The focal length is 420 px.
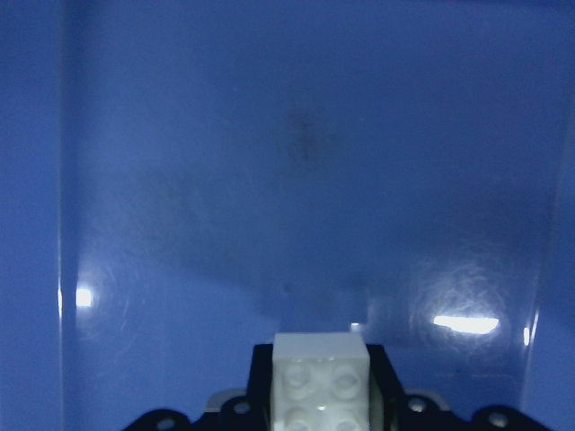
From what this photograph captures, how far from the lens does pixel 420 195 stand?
0.584 feet

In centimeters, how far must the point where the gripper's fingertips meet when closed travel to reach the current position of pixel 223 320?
5.6

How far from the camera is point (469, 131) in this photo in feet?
0.566

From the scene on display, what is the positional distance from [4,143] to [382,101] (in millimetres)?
155

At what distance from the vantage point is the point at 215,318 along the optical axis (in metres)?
0.195

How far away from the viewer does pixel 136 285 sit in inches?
7.73

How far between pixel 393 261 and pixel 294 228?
4.6 cm

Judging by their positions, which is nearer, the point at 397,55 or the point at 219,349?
the point at 397,55

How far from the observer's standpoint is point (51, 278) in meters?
0.194

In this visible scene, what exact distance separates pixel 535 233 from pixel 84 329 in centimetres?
21.0

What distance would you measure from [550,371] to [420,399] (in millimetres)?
96

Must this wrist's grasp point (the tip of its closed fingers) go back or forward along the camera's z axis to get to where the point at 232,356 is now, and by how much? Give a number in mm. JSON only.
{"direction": "forward", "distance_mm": 36}

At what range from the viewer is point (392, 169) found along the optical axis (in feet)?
0.583

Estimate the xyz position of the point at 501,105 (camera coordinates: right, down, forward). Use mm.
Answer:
(87, -46, 170)

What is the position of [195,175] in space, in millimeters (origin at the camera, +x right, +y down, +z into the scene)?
(-42, -19, 186)

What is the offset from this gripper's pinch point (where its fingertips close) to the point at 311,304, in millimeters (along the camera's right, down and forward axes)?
(-3, -18, 29)

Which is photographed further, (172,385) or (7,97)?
(172,385)

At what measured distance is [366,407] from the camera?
13.5cm

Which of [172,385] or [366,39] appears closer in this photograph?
[366,39]

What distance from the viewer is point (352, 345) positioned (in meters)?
0.143

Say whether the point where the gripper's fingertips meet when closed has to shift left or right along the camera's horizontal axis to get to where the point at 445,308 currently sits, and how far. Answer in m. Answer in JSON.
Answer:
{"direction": "right", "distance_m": 0.056}

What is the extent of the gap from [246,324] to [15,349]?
0.102 meters

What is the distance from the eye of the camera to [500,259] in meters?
0.178

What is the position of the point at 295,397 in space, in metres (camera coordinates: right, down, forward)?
(0.002, 0.058, 0.135)

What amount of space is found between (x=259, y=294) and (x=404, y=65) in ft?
0.384
